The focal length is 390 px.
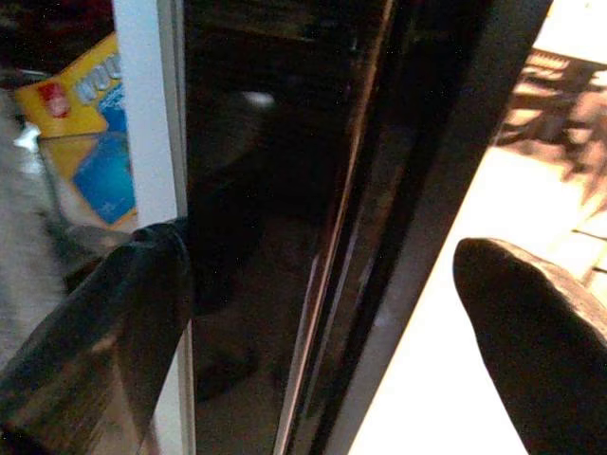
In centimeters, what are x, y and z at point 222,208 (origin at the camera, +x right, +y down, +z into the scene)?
(-1.7, -0.3, 8.2)

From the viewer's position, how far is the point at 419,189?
0.09 m

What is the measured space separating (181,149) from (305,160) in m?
0.03

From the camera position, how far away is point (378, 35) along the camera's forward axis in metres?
0.06

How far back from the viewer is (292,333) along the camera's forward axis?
98 millimetres

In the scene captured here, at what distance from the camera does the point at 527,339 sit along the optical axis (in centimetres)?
7.3

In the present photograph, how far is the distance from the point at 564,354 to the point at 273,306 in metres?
0.06

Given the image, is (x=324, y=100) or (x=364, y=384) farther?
(x=364, y=384)

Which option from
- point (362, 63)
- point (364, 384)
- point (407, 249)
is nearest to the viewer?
point (362, 63)

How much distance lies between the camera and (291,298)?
9.1cm

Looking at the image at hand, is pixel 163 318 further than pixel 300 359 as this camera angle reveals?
No

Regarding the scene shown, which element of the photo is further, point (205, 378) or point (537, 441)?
point (205, 378)

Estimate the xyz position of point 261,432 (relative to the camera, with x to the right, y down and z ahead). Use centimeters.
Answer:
(-1.4, 6.7, 12.3)

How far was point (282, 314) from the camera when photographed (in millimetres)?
95

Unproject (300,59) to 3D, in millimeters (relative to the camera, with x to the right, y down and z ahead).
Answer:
(-1, -28, 66)

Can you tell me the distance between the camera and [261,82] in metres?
0.07

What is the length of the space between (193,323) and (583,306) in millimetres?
85

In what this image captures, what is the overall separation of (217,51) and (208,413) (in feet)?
0.34

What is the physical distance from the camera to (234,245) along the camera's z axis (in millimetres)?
86

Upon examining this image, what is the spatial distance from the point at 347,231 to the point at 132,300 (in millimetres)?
49

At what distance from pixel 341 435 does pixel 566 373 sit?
0.308 ft

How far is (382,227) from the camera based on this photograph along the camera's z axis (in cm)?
9.2

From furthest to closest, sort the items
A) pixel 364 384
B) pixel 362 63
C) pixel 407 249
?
pixel 364 384, pixel 407 249, pixel 362 63
